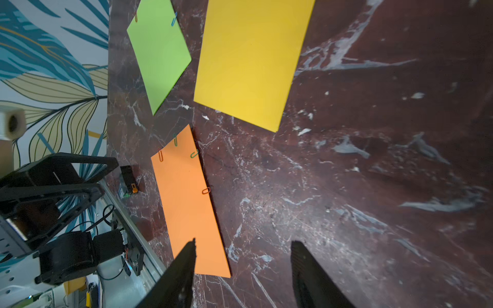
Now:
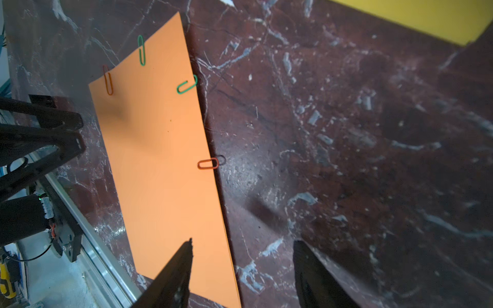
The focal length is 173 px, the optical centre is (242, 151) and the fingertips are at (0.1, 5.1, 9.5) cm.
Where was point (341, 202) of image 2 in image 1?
[258, 199]
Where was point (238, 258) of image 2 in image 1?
[225, 242]
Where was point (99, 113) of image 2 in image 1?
[155, 171]
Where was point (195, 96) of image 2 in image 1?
[198, 158]
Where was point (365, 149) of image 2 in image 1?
[260, 173]
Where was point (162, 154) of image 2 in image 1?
[185, 189]
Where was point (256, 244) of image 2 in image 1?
[231, 231]
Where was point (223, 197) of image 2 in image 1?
[215, 207]
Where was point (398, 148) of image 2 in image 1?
[269, 172]
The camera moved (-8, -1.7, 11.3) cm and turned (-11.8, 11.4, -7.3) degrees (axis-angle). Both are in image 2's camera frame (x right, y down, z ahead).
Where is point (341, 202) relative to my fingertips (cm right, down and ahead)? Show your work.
Match in image 1: (258, 199)
Lens distortion: small
Without the rotation = (258, 199) rotated by (11.8, -11.4, 7.3) degrees = (220, 162)
Disparity in x = 220 - 341 = -121 px
Pixels from centre = 220 - 242 = -22 px
Depth = (focal length * move right - pixels from centre * move ahead) / disparity = (173 * (-8) - (-22) * 11.3) / (-121) = (-1384 - (-248.6)) / (-121) = -1135.4 / (-121) = 9.4 cm
Right of the camera ~ 5.4 cm
Down from the camera ~ 2.6 cm
Offset = (right, down, depth) - fingertips = (5.4, 2.6, 9.4) - (0.1, 5.1, 9.5) = (5.3, -2.5, -0.1) cm
Between the fingers? no
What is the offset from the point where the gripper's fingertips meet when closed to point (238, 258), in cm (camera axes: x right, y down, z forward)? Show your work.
Match in image 1: (225, 242)
Lens distortion: small
Without the rotation = (225, 242) rotated by (11.8, -11.4, 7.3) degrees = (183, 199)
Disparity in y = 199 - 258 = -59 px
Pixels from centre = 199 - 151 = 48 px
Depth = (focal length * move down - pixels from centre * move ahead) / disparity = (173 * (-1.7) - 48 * 11.3) / (-59) = (-294.1 - 542.4) / (-59) = -836.5 / (-59) = 14.2 cm
Right of the camera ~ -0.3 cm
Down from the camera ~ 8.2 cm
Offset = (right, down, depth) - fingertips = (-0.3, 8.2, 14.2) - (0.1, 5.1, 9.5) = (-0.4, 3.1, 4.7) cm
Between the fingers? no
